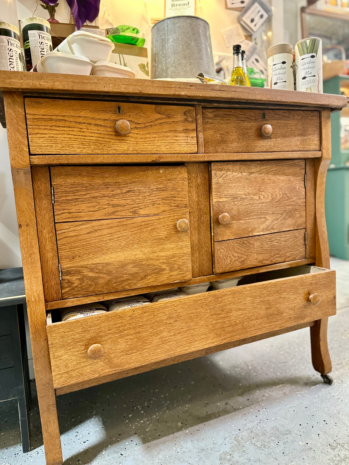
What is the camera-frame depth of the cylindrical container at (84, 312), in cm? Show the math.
Edge pixels: (61, 316), (105, 307)
Physical size across the line of sight ≈ 12.1 cm
Apparent size = √((105 − 61)² + (316 − 307)²) = 45 px
Focal length ≈ 320 px
Distance from the camera = focal length × physical size ÷ apparent size = 320 × 12.1 ÷ 45 = 86.0 cm
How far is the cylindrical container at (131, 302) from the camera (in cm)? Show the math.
Edge pixels: (108, 308), (149, 300)
Physical size across the line of sight ≈ 11.8 cm
Apparent size = √((149 − 108)² + (308 − 300)²) = 42 px
Distance from the camera = focal length × physical size ÷ apparent size = 320 × 11.8 ÷ 42 = 89.9 cm
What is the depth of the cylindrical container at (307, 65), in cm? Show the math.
Edge pixels: (308, 37), (309, 92)
Physical size across the line of sight ≈ 17.2 cm
Apparent size = √((309 − 308)² + (92 − 37)²) = 55 px
Distance from the camera = focal length × physical size ÷ apparent size = 320 × 17.2 ÷ 55 = 100.1 cm
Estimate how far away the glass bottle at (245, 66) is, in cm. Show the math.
Edge pixels: (242, 50), (248, 86)
Physical size across the line of sight ≈ 12.8 cm
Apparent size = √((248 − 242)² + (86 − 50)²) = 36 px
Distance from the camera = focal length × physical size ÷ apparent size = 320 × 12.8 ÷ 36 = 113.8 cm
